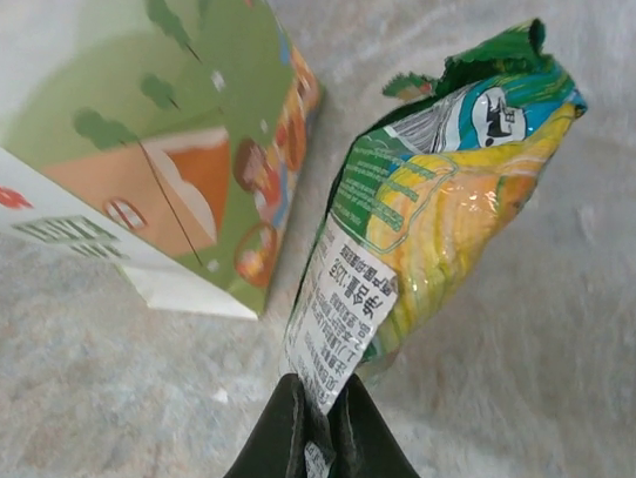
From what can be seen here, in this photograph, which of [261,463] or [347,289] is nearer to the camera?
[261,463]

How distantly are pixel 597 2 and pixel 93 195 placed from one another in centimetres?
34.7

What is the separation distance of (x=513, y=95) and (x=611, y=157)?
23.2 centimetres

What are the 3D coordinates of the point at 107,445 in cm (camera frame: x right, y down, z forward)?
(-15.0, 14.7, 32.3)

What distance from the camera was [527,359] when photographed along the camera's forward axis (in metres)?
0.239

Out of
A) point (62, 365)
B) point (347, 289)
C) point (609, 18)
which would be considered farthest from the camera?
point (62, 365)

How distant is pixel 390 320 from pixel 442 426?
0.623ft

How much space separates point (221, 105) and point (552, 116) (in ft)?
0.628

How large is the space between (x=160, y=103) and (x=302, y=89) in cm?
13.4

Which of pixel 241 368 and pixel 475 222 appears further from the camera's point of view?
pixel 241 368

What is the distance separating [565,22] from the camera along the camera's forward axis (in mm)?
319

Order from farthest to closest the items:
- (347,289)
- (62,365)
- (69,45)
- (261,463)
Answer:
(62,365)
(69,45)
(347,289)
(261,463)

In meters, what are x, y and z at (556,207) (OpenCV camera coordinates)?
(0.138, -0.018, 0.266)

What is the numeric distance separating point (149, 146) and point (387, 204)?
16.3 centimetres

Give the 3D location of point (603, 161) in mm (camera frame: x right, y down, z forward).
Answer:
(166, -45, 266)

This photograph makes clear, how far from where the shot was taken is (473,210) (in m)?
0.075

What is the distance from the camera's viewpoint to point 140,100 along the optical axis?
0.659 feet

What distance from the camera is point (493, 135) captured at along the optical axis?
3.09 inches

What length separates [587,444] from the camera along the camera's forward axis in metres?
0.213

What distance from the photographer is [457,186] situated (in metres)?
0.078

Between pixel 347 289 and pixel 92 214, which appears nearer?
pixel 347 289

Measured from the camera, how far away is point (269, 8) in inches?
11.04

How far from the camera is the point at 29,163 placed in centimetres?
18.1
